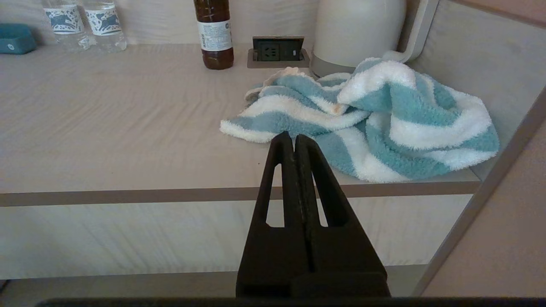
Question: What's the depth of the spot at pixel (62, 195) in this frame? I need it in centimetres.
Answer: about 29.1 cm

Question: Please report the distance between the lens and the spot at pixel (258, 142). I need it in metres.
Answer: about 0.359 m

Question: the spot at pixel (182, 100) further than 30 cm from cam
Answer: yes

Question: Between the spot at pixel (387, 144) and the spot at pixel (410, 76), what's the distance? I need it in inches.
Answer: about 3.0 in

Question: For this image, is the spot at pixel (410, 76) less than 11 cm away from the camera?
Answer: no

